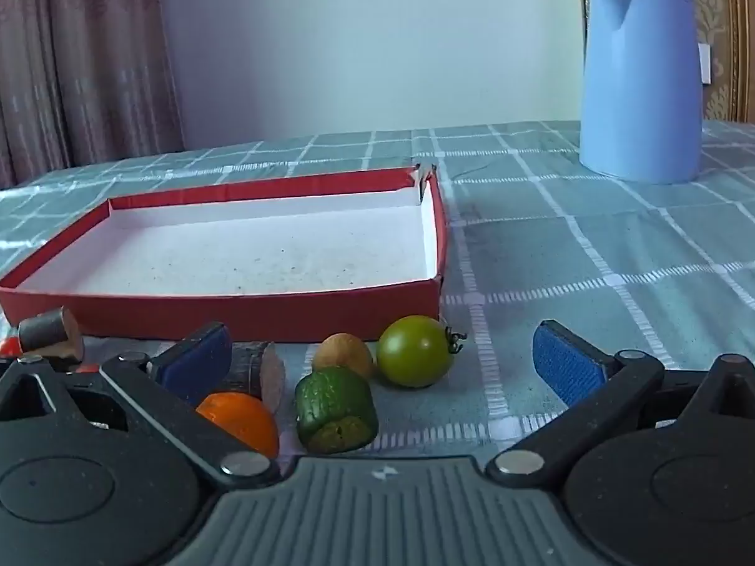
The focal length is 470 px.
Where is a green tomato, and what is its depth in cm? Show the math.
Pixel: (418, 349)
Edges: (382, 334), (448, 369)
Size in the image = √((448 − 382)² + (369 − 334)²) = 75 px
Actual size ≈ 3.3 cm
Distance from the camera = focal length × actual size ÷ size in the image = 470 × 3.3 ÷ 75 = 20.7 cm
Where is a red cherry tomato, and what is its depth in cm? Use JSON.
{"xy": [8, 346], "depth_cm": 21.1}
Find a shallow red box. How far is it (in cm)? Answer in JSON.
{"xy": [296, 259], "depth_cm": 34.0}
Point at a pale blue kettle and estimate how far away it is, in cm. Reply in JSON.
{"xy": [639, 129], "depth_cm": 42.6}
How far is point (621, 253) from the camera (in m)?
0.30
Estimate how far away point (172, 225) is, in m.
0.42
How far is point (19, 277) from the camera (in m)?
0.28
